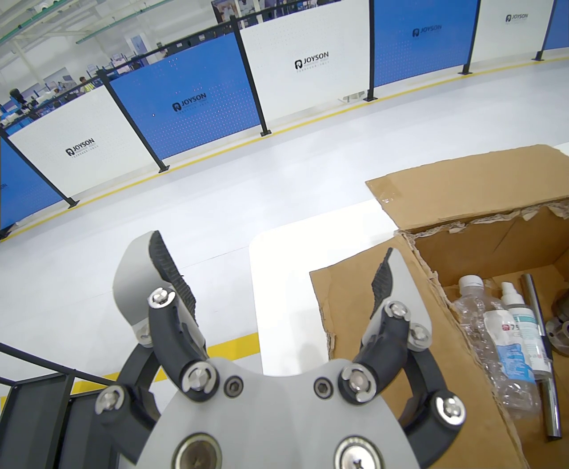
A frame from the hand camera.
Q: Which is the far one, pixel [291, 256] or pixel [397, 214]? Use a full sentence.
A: Measured from the camera, the farther of pixel [291, 256] and pixel [397, 214] is pixel [291, 256].
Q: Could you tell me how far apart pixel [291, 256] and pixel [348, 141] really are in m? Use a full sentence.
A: The segment joining pixel [291, 256] and pixel [348, 141] has a length of 2.05 m.
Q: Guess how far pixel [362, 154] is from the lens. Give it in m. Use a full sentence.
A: Looking through the camera, pixel [362, 154] is about 1.88 m away.
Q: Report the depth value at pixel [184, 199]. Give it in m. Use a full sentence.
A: Along the camera's viewing axis, pixel [184, 199] is 2.09 m out.
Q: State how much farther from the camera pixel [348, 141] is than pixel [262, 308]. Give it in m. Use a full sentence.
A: The extra depth of pixel [348, 141] over pixel [262, 308] is 1.70 m.
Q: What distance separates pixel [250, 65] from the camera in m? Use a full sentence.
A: Seen from the camera, pixel [250, 65] lies at a depth of 2.20 m.
